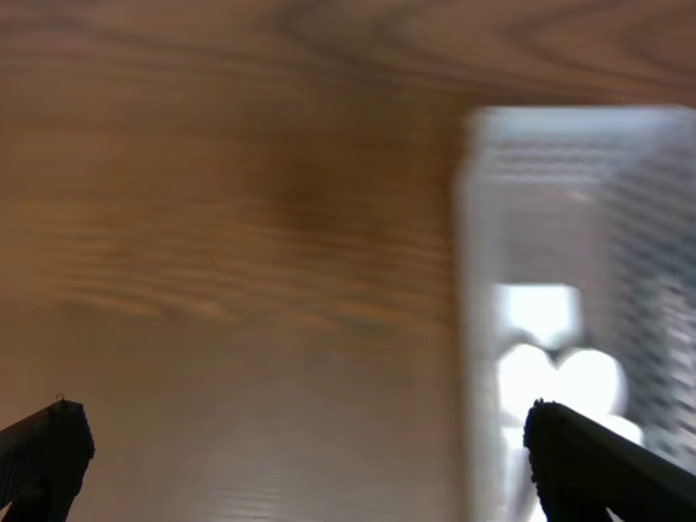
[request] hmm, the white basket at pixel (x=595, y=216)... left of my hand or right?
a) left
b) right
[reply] b) right
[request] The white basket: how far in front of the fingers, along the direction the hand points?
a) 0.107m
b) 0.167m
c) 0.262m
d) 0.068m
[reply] c) 0.262m
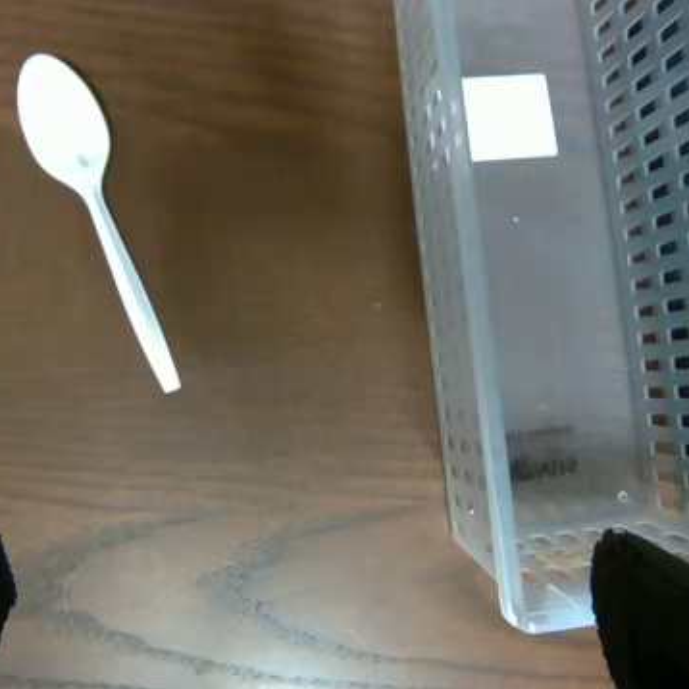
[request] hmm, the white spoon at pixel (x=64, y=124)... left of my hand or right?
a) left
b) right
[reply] a) left
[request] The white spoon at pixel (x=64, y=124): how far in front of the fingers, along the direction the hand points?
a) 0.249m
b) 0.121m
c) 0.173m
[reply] a) 0.249m
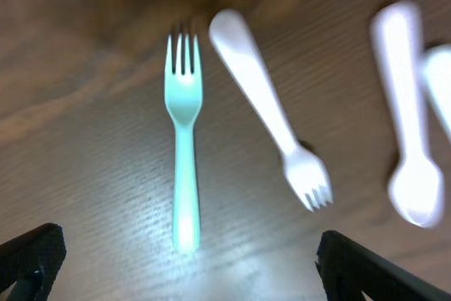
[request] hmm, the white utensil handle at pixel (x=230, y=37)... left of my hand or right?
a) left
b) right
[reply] b) right
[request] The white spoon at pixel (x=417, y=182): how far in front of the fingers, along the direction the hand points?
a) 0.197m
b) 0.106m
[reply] b) 0.106m
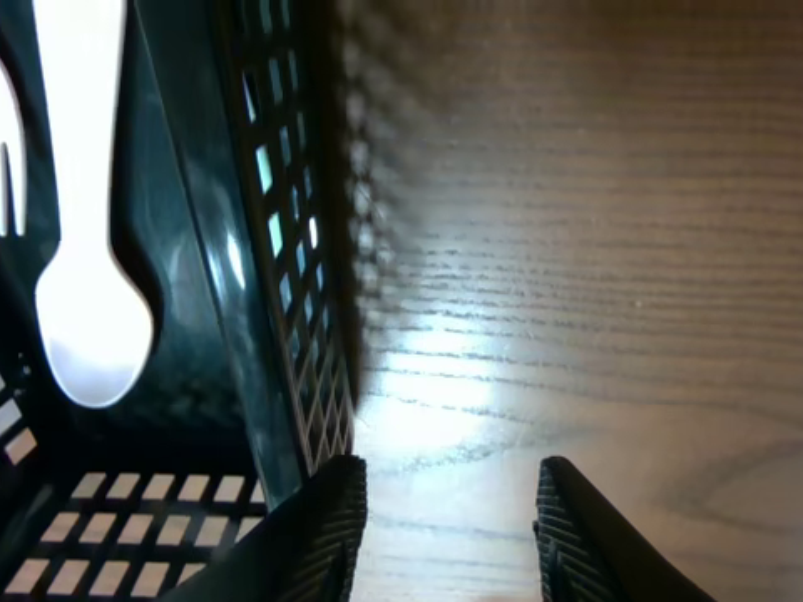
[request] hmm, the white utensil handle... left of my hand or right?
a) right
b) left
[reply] b) left
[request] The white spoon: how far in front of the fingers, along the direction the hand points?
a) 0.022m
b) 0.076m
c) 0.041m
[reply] b) 0.076m
